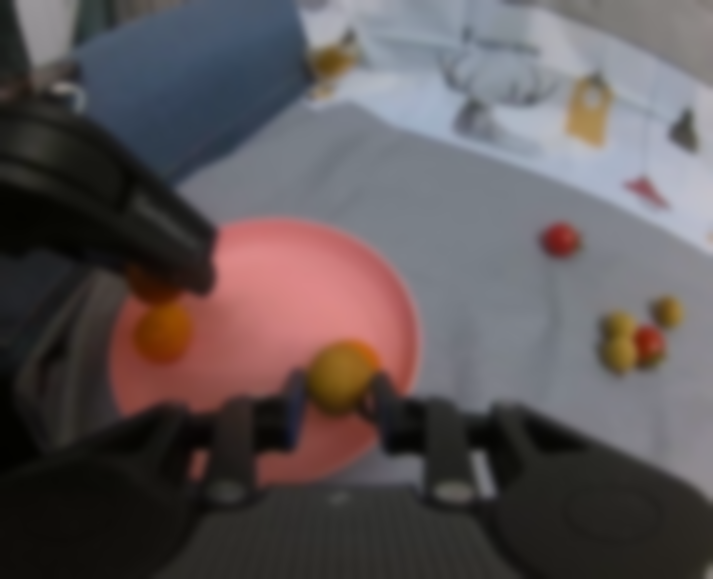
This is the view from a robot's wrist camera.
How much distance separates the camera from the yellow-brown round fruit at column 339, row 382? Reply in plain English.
Close to 7.5in.
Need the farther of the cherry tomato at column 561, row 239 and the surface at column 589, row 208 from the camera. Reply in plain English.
The surface at column 589, row 208 is further.
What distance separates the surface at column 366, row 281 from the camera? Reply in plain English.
10.7in from the camera.
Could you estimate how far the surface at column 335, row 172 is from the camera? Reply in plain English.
I'd say 14.8in.
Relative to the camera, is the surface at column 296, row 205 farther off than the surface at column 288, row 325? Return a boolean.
true
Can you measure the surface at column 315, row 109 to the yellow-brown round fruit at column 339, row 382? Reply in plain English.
Around 15.6in.
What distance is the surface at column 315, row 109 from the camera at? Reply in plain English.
Depth: 18.5in.
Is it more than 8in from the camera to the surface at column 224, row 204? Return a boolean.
true
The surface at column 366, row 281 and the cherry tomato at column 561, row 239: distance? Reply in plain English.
Just about 7.4in.
